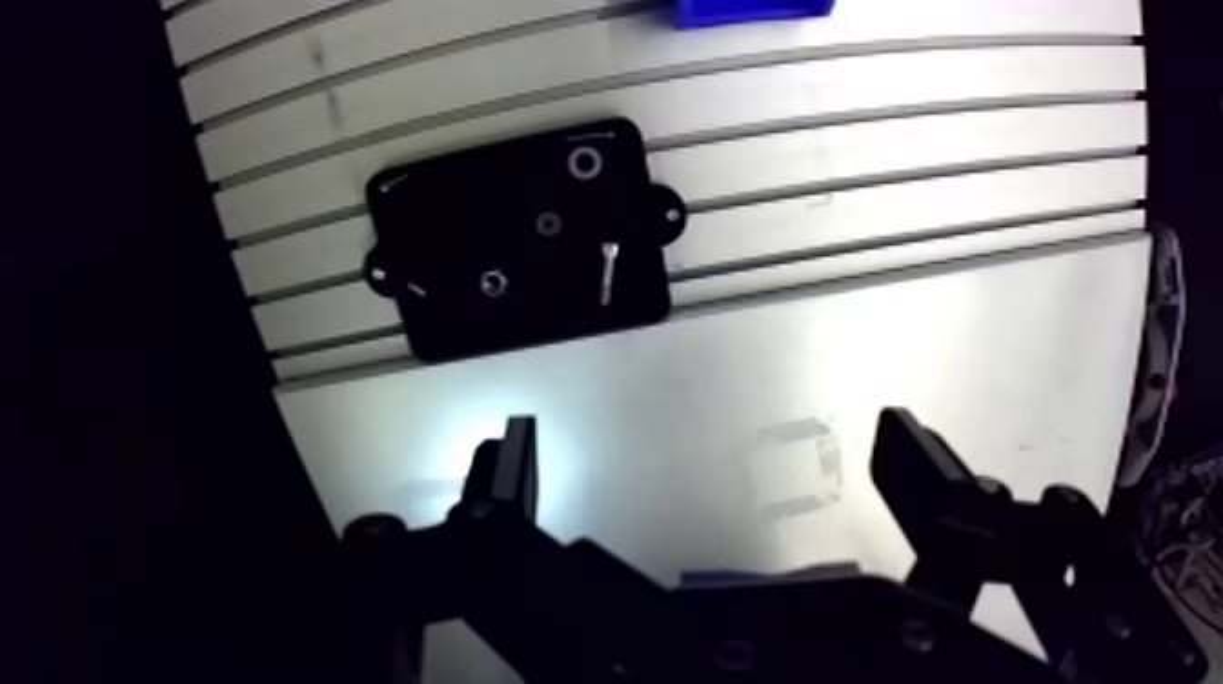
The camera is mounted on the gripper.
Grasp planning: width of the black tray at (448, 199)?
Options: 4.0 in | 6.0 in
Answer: 6.0 in
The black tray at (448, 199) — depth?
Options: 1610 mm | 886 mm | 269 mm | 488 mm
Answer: 488 mm
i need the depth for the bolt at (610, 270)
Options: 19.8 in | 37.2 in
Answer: 19.8 in
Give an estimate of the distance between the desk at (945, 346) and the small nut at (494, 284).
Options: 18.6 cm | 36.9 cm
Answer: 36.9 cm
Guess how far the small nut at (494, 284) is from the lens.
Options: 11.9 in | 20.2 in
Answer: 20.2 in
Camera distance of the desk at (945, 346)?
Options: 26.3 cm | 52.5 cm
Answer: 52.5 cm
